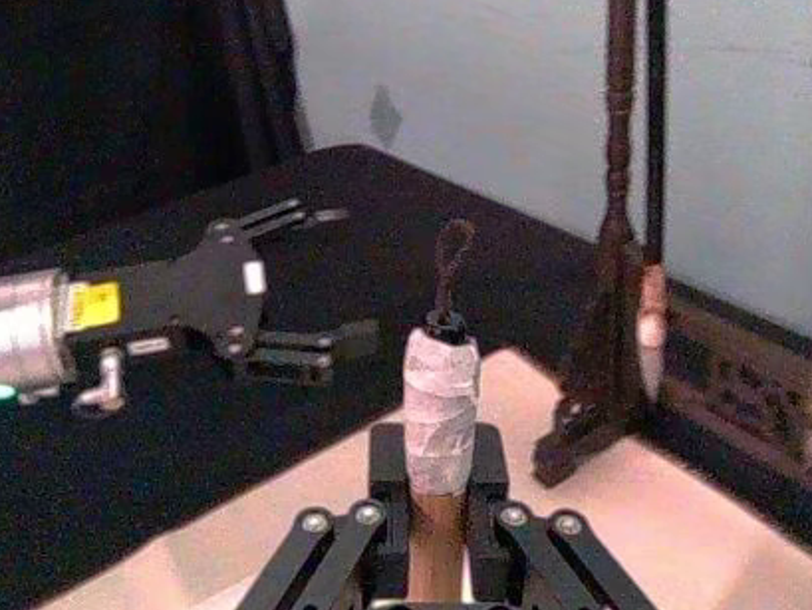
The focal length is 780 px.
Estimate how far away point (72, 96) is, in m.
0.907
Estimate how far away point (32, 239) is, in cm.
92.3
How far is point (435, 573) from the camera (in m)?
0.144
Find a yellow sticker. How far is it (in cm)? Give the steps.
Pixel: (92, 301)
Opposite edges: (70, 306), (120, 306)
Span in pixels = 120 - 70 = 50 px
Actual span ≈ 2.4 cm
Distance from the camera = focal length × actual span / span in pixels = 780 × 2.4 / 50 = 37.4 cm
